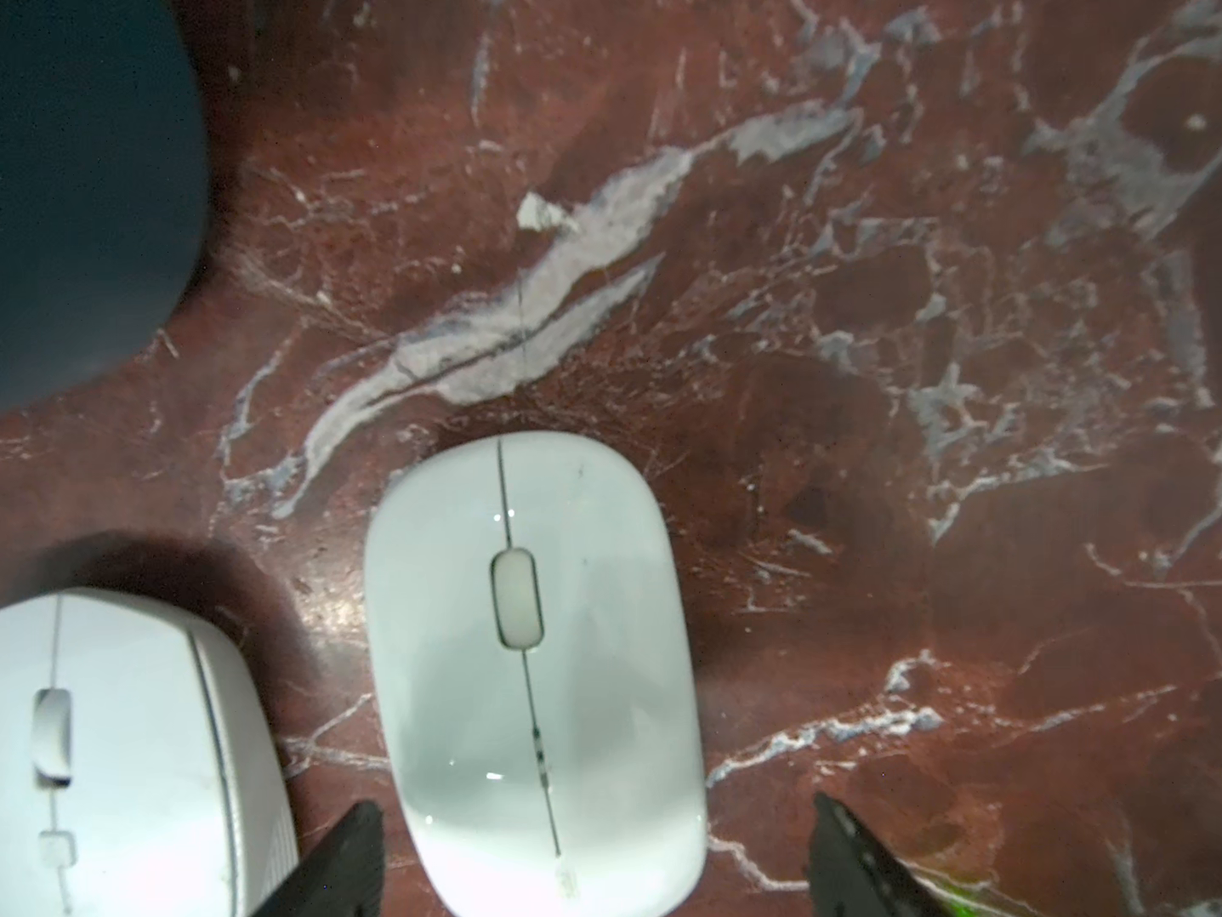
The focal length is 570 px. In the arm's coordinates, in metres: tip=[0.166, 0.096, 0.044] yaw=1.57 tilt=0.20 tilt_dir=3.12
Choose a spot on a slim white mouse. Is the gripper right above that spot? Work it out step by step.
Slim white mouse: pixel (535, 690)
Where the gripper would land: (601, 790)
Error right in the image ≈ -0.012 m
Error up in the image ≈ 0.018 m
Image right, in the arm's axes = (cos(yaw), sin(yaw)) = (cos(1.57), sin(1.57)) = (0.001, 1.000)
Image up, in the arm's axes = (-sin(yaw), cos(yaw)) = (-1.000, 0.001)
Move = error right × image right + error up × image up = -0.012 × (0.001, 1.000) + 0.018 × (-1.000, 0.001) = (-0.018, -0.012) m
New position = tip + move = (0.166, 0.096) + (-0.018, -0.012) = (0.148, 0.084) m
Distance to move = √((-0.018)² + (-0.012)²) = 0.022 m
Lined up (within 0.02 m)? 0.022 ≥ 0.02, so no
